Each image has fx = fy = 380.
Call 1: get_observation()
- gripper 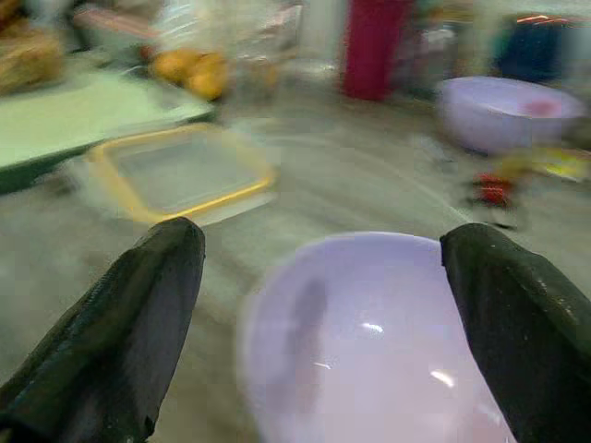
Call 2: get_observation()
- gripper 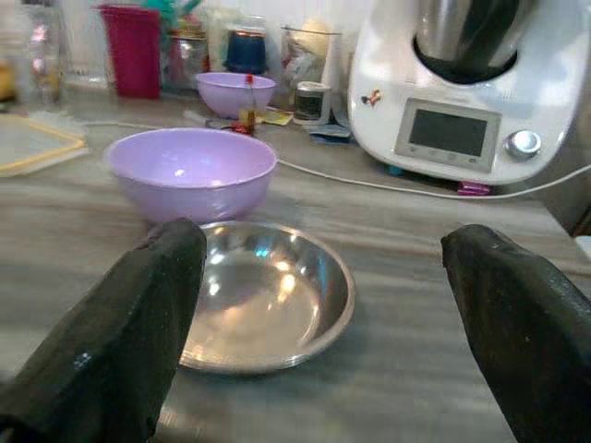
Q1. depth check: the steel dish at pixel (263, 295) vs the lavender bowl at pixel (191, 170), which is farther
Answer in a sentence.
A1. The farther one is the lavender bowl.

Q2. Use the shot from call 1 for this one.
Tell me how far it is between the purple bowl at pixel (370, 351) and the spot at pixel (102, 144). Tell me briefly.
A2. Best guess: 301 millimeters.

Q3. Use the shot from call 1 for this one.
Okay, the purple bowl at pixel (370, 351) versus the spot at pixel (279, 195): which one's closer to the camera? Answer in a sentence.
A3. The purple bowl at pixel (370, 351) sits closer.

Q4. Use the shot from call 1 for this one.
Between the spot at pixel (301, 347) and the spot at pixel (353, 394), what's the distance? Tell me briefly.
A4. Close to 34 millimeters.

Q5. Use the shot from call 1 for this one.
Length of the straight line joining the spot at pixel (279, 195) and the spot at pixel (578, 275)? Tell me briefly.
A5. Straight line: 239 millimeters.

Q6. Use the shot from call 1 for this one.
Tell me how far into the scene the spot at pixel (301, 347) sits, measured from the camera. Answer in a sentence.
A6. That's 187 millimeters.

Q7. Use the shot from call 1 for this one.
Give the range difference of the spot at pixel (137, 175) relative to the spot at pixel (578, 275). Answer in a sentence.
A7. The spot at pixel (137, 175) is farther by 63 millimeters.

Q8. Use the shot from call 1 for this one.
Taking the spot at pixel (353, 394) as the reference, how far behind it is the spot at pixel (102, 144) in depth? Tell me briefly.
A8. By about 167 millimeters.

